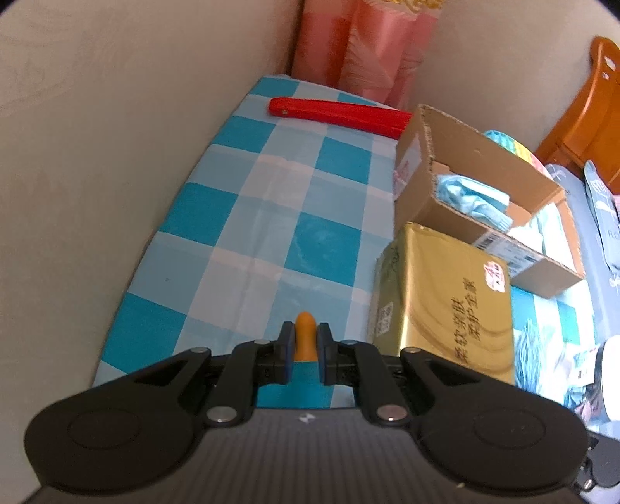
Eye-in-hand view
Operator: Compute the norm of the vector from the red folded fan located at (341,114) to the open cardboard box located at (477,194). I need it in inches.
Robot: approximately 7.1 inches
Operator: Please tell me the depth of the red folded fan located at (341,114) as seen from the camera. I need it in inches.
Robot: approximately 12.2 inches
Operator: Say the depth of the point at (342,126). I need it in inches.
Robot: approximately 12.6 inches
Operator: how far away is the point at (313,216) from the point at (158,332)
I need it in inches.
Robot: approximately 6.2 inches
Operator: What is the depth value of the point at (470,375)? I need it in inches.
Robot: approximately 2.8 inches
Operator: What depth would a depth sensor at the camera report for the point at (433,87)? I need it in inches.
Robot: approximately 33.8 inches
